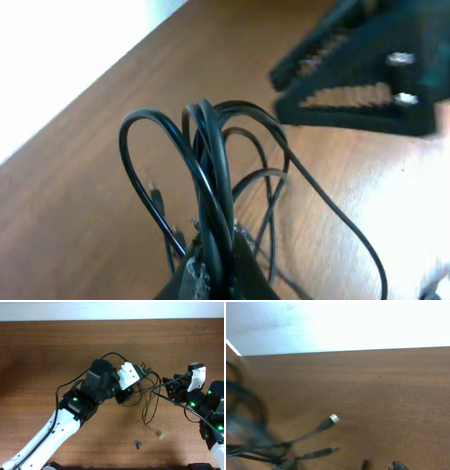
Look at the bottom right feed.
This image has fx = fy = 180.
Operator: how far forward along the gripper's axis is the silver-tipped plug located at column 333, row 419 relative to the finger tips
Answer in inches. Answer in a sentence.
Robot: The approach-axis offset between the TCP and the silver-tipped plug located at column 333, row 419 is 12.3 in.
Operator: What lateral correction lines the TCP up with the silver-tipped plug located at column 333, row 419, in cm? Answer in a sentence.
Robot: Measured sideways from the fingers, the position of the silver-tipped plug located at column 333, row 419 is 3.1 cm left.
